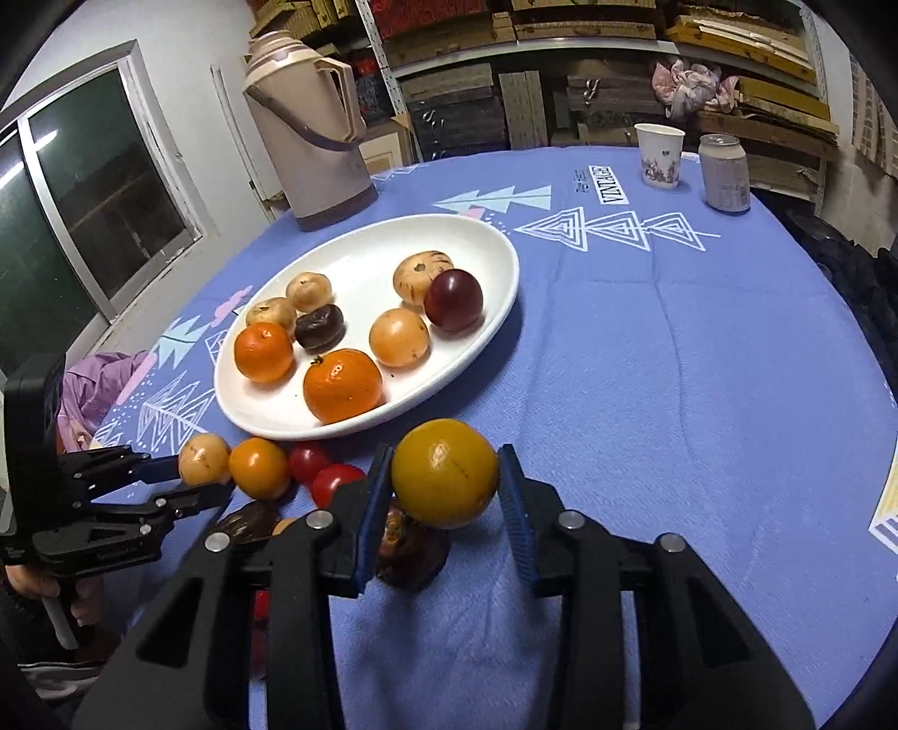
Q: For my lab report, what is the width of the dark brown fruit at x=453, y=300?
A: 35 millimeters
